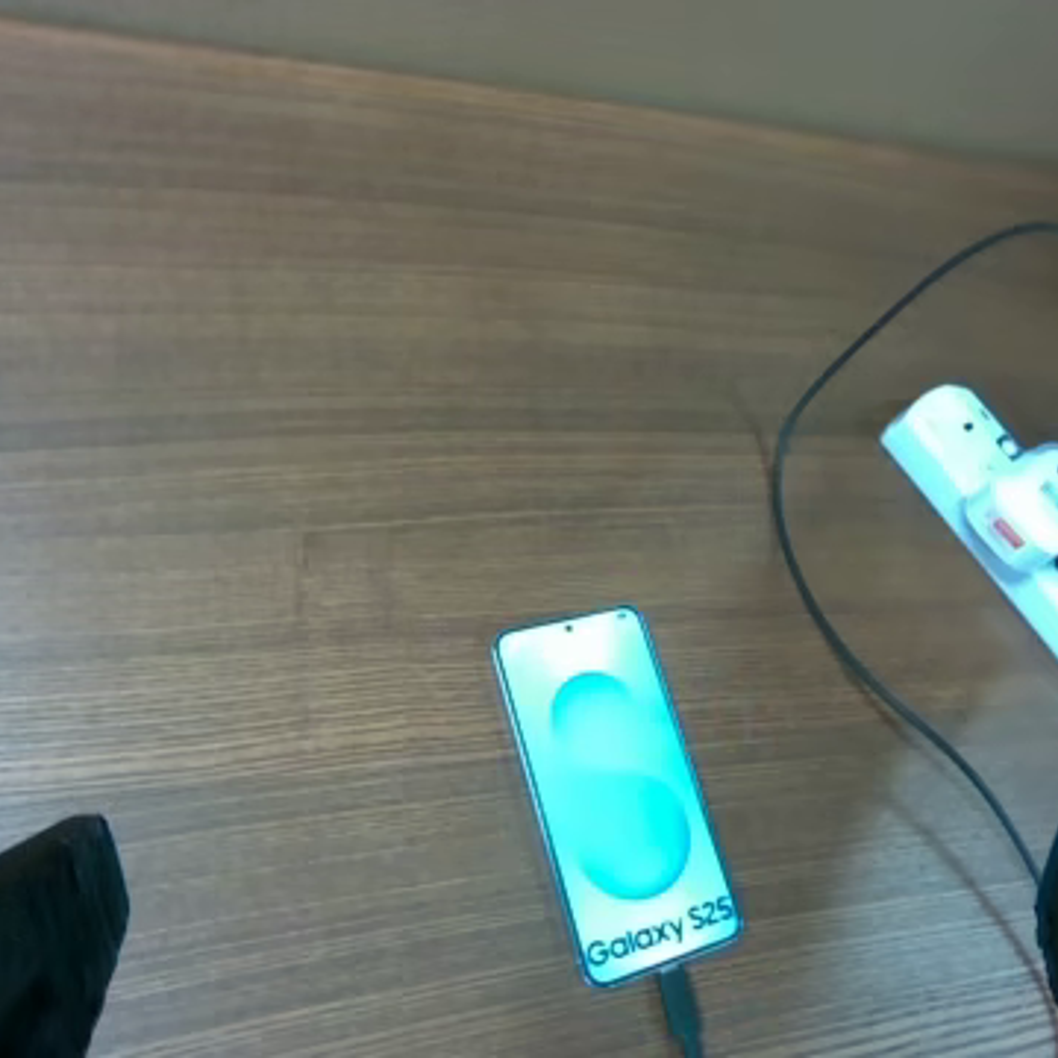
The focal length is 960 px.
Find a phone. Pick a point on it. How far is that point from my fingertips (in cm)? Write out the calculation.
Where the fingertips would meet: pixel (583, 869), depth ≈ 9.5 cm
Phone: pixel (653, 909), depth ≈ 38.0 cm
Ahead = object depth - fingertip depth = 38.0 - 9.5 = 28.5 cm
Right of the fingertips ≈ 2.5 cm
Down from the fingertips ≈ 11.7 cm
Straight-line distance = √(ahead² + right² + down²) = √(28.5² + 2.5² + 11.7²) = 30.9 cm
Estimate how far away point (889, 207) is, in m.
0.621
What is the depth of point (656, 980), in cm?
37.6
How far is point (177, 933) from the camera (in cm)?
33.3
